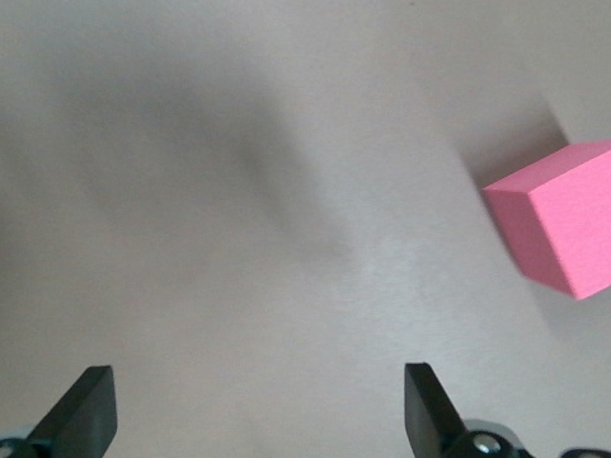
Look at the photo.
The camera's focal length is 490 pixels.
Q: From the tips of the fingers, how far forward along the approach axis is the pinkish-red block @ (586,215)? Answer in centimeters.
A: Approx. 7.5 cm.
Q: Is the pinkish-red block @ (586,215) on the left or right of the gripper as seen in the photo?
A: I'd say right.
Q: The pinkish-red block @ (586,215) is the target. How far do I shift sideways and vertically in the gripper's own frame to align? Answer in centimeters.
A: Move 15.2 cm right and 4.0 cm up.
